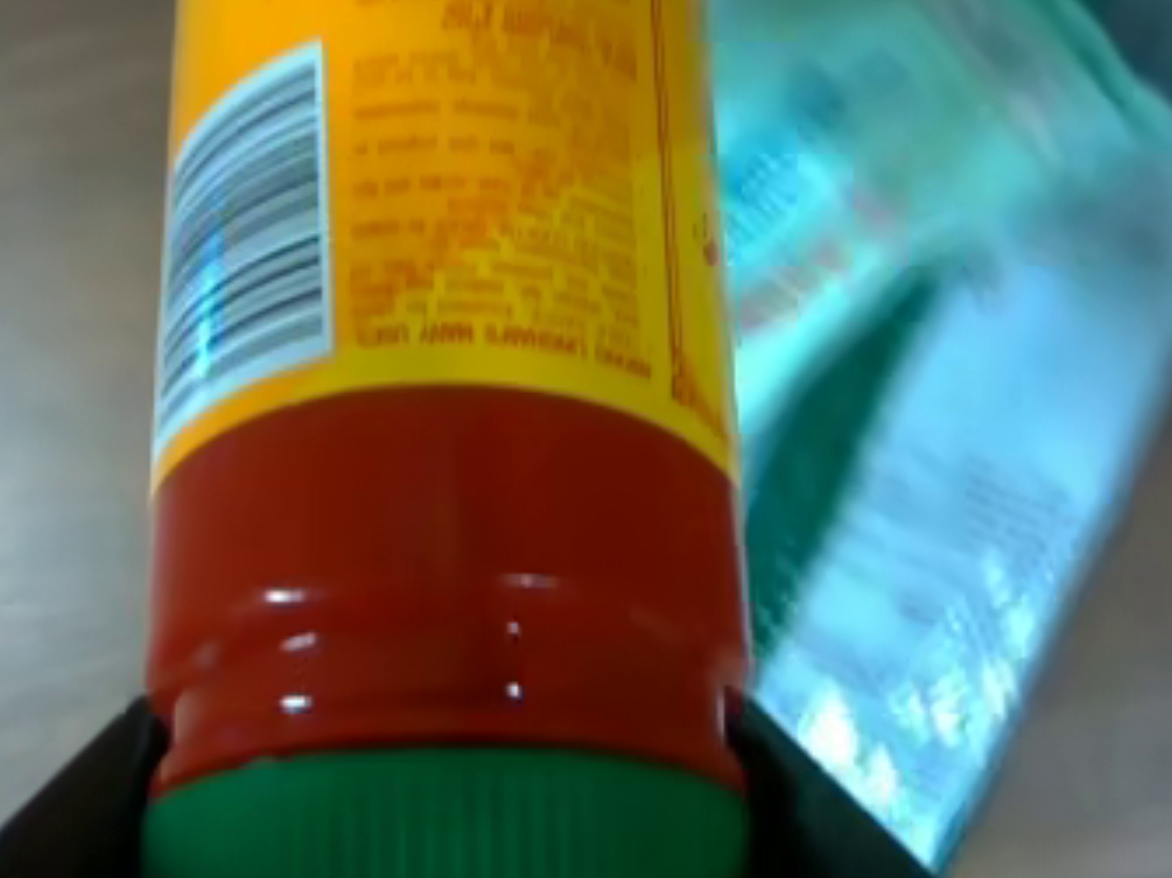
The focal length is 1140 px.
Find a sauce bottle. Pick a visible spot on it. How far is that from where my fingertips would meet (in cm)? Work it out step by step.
Where the fingertips would meet: at (448, 750), depth: about 9.5 cm
Sauce bottle: at (449, 610), depth: about 6.8 cm
Ahead = object depth - fingertip depth = 6.8 - 9.5 = -2.7 cm
Right of the fingertips: about 0.0 cm
Down from the fingertips: about -1.8 cm
Distance = sqrt(ahead^2 + right^2 + down^2) = sqrt((-2.7)^2 + 0.0^2 + (-1.8)^2) = 3.2 cm
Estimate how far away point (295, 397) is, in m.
0.075
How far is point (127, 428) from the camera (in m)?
0.291
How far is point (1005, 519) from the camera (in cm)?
23.5
